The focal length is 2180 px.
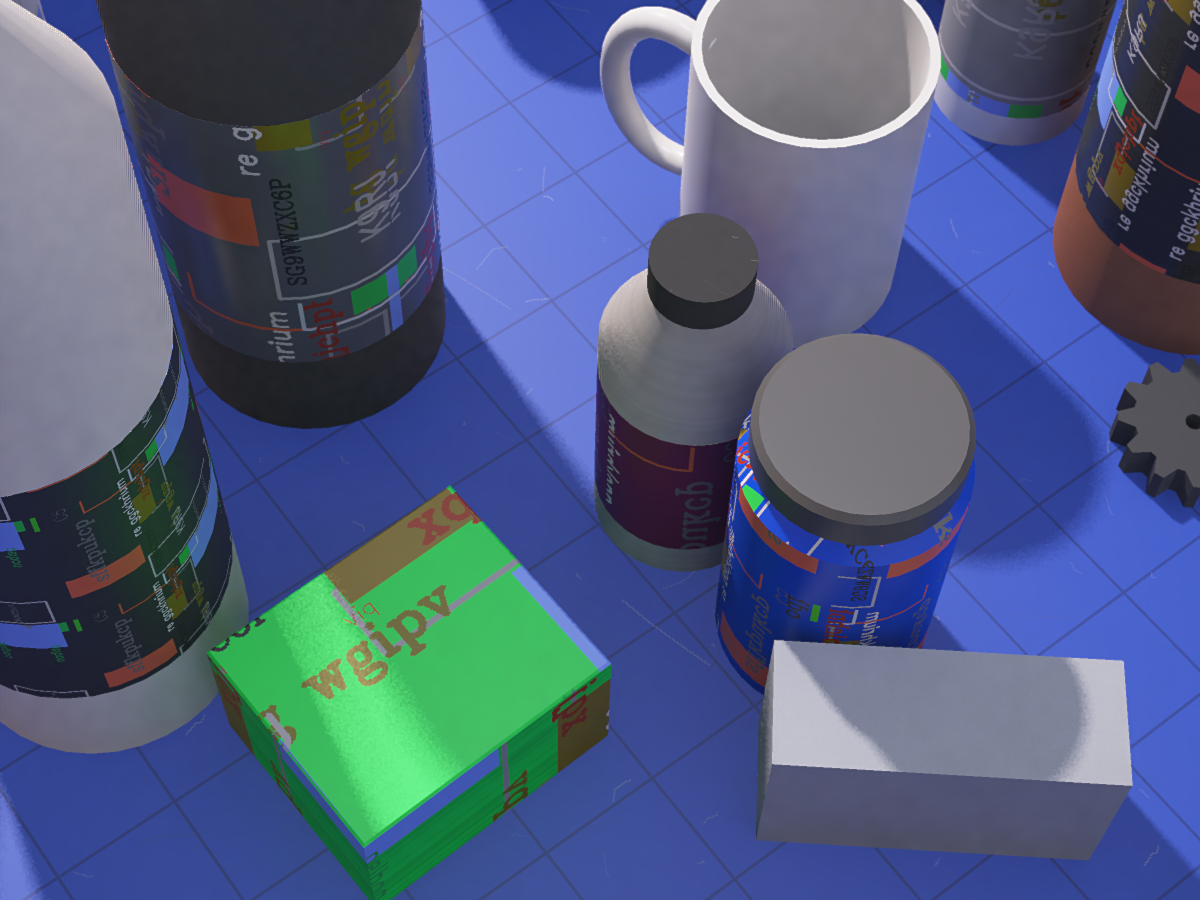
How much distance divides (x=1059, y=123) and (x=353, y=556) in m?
0.313

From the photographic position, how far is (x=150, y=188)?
639 millimetres

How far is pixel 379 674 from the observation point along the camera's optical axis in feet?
2.014

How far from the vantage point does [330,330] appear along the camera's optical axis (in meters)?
0.670

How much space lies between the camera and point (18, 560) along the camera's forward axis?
21.68 inches

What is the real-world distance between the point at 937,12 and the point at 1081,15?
9.6 cm

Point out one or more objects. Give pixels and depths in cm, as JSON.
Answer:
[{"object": "mug", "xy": [785, 183], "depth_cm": 66.0}, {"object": "box", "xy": [413, 693], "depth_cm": 61.1}]

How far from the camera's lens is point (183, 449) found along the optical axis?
570 mm

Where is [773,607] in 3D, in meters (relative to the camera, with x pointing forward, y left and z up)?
(0.615, -0.049, -0.044)

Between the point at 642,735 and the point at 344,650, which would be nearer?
the point at 344,650

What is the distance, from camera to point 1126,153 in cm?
68.0

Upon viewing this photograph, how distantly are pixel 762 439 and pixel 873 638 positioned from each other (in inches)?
3.11

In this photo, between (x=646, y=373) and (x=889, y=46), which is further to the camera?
(x=889, y=46)

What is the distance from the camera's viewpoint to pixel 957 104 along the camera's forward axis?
77.7 cm

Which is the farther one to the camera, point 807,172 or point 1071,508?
point 1071,508

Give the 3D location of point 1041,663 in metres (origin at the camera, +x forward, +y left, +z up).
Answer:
(0.613, -0.124, -0.060)

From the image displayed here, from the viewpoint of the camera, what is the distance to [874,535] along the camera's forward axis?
569mm

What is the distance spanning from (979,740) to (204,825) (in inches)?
8.98
